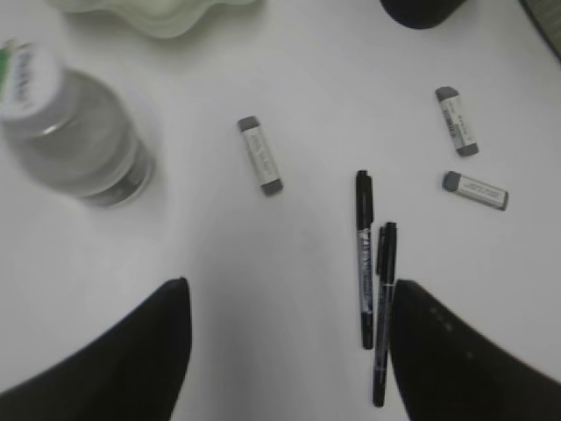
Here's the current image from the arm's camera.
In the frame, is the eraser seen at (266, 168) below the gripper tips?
No.

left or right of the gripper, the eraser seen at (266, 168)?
Left.

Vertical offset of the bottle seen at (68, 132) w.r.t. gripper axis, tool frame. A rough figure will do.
Up 3 cm.

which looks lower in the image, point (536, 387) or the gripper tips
Point (536, 387).

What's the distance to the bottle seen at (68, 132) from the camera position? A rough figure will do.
20 cm.

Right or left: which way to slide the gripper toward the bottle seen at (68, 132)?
Left.

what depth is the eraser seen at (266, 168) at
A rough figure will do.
34 cm.

